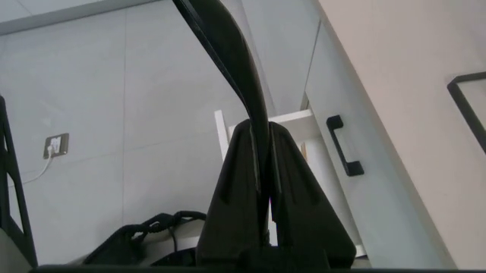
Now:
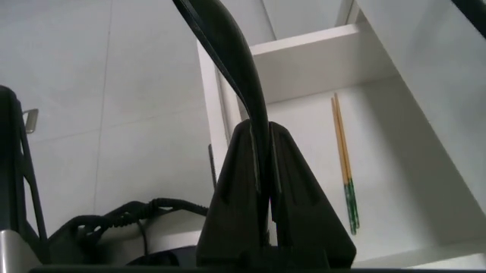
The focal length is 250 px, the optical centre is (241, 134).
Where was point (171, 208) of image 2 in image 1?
[190, 218]
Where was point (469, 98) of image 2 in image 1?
[348, 178]
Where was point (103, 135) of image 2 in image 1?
[126, 156]
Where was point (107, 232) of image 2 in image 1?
[147, 236]
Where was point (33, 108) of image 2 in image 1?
[64, 132]
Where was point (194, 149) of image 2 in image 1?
[201, 168]
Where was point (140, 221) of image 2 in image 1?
[170, 228]
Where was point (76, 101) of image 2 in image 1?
[100, 126]
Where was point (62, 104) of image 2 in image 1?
[88, 128]
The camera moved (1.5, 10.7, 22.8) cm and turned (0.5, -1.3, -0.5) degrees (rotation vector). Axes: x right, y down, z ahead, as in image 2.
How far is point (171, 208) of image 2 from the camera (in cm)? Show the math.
In image 1: (190, 218)
Lens distortion: small
Without the rotation = (190, 218) rotated by (-0.5, 1.3, 0.5) degrees = (195, 220)
Disparity in x = 195 - 171 = 24 px
Pixels from centre = 195 - 241 = -46 px
Depth = (focal length · move right - pixels from centre · move ahead) / disparity = (250 · 1.5 - (-46) · 22.8) / 24 = (375 - (-1048.8)) / 24 = 1423.8 / 24 = 59.3 cm
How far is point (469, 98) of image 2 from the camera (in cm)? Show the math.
In image 1: (348, 178)
Lens distortion: small
Without the rotation = (348, 178) rotated by (-0.5, 1.3, 0.5) degrees = (355, 182)
Disparity in x = 355 - 469 = -114 px
Pixels from centre = 355 - 241 = 114 px
Depth = (focal length · move right - pixels from centre · move ahead) / disparity = (250 · 1.5 - 114 · 22.8) / (-114) = (375 - 2599.2) / (-114) = -2224.2 / (-114) = 19.5 cm
